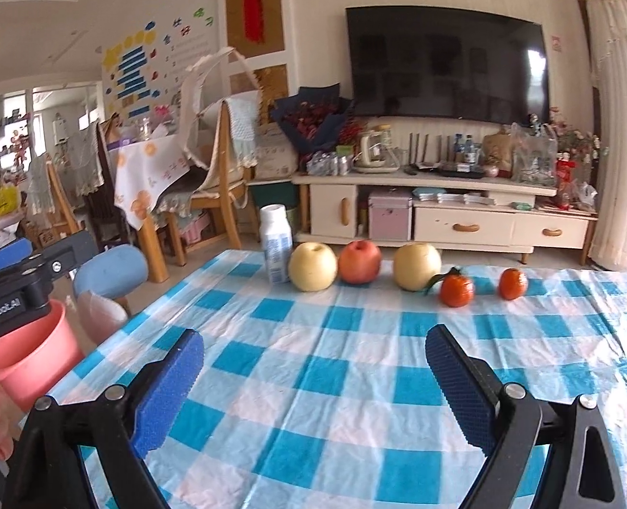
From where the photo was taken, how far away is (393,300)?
447mm

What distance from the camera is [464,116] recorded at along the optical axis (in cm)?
136.4

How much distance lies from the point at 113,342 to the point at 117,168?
1.17 metres

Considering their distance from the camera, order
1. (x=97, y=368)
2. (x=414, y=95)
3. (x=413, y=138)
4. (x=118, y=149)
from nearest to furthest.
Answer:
1. (x=97, y=368)
2. (x=118, y=149)
3. (x=414, y=95)
4. (x=413, y=138)

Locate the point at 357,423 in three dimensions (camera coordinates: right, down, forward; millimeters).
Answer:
(44, 169, 255)

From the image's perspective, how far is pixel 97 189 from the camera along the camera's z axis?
3.913ft

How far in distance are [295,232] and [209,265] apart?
45.25 inches

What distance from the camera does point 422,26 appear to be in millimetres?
1188

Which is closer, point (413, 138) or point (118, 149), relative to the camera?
point (118, 149)

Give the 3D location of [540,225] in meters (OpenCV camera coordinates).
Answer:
(1.222, -0.150, 1.220)

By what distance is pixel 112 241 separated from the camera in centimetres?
156.5

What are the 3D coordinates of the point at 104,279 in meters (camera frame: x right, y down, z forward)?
(-0.573, 0.071, 0.650)

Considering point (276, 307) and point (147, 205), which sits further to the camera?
point (147, 205)

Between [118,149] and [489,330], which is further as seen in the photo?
[118,149]

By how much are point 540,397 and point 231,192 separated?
1627mm

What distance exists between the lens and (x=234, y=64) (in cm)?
158.1

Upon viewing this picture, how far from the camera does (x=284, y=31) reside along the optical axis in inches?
56.13

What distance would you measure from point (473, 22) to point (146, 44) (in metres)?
2.44

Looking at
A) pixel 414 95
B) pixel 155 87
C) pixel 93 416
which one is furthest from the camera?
pixel 155 87

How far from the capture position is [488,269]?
19.66 inches

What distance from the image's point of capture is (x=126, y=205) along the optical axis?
48.22 inches

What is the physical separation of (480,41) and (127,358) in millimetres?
1983

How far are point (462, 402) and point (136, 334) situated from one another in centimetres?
46.2
